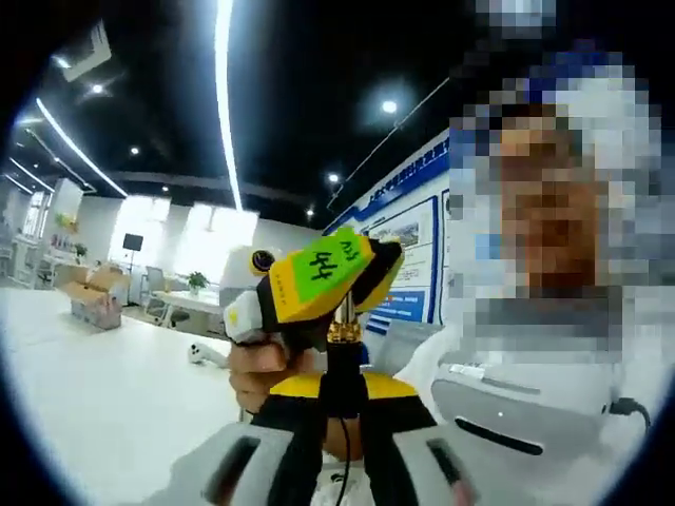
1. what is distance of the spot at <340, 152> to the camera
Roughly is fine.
278 cm
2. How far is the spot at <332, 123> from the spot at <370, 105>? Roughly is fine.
54 cm
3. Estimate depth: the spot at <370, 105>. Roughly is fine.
191 cm
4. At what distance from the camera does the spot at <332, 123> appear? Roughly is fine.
225 cm
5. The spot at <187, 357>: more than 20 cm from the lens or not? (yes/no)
yes
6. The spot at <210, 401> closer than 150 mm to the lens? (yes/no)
no
